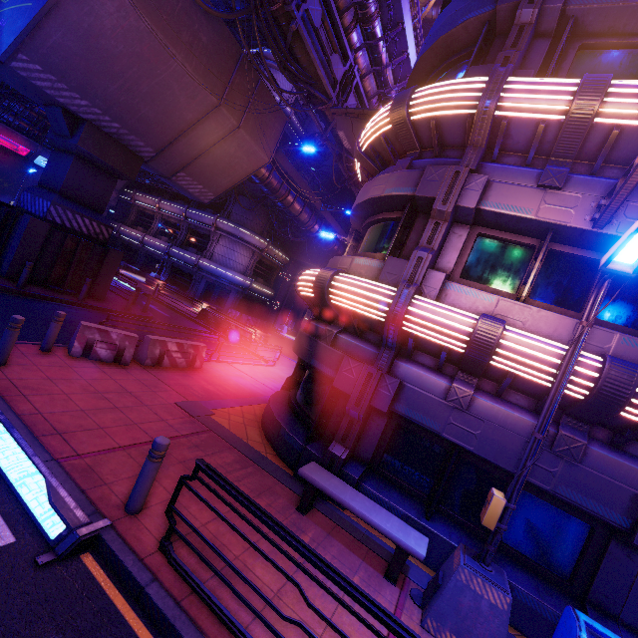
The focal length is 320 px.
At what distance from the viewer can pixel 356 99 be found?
727 inches

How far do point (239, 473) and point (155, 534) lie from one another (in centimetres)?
232

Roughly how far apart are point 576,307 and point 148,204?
44.0 m

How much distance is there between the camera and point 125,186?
131 ft

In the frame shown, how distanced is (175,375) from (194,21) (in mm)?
13873

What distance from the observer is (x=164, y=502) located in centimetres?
486

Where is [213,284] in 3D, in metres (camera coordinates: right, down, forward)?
(-11.37, -3.72, 34.50)

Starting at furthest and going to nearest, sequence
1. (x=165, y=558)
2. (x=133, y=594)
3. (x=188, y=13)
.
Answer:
(x=188, y=13), (x=165, y=558), (x=133, y=594)

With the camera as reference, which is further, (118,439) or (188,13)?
(188,13)

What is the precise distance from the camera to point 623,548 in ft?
17.5

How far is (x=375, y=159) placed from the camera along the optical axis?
363 inches

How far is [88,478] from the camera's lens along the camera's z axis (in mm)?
4680

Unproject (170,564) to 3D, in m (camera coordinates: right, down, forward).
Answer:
(-1.81, 3.01, 3.90)

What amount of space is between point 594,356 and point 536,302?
5.94 ft

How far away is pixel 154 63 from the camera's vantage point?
41.3 ft

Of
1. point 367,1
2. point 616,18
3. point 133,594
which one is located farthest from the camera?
point 367,1

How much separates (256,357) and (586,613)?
56.0 ft

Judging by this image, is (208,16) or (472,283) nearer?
(472,283)

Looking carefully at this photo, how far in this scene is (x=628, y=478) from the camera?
514 cm

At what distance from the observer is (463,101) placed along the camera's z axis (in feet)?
21.7

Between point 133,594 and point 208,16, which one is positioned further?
point 208,16

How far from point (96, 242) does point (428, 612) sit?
18.4 meters

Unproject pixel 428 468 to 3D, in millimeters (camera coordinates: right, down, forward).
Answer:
(2387, 3259, 6977)
